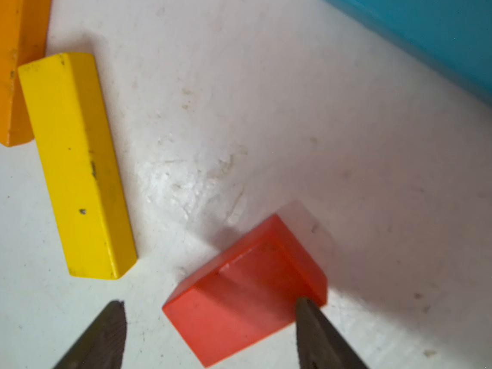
Q1. Before I do anything, I need to know how wide the yellow block seen at <59, 80> is. Measure in meters.
A1. Around 0.031 metres

Q2. Need to know how long the yellow block seen at <59, 80> is before moving on. Measure in meters.
A2. Around 0.089 metres

Q3. How far does the camera sit from the yellow block seen at <59, 80>? Measure in meters.
A3. Around 0.114 metres

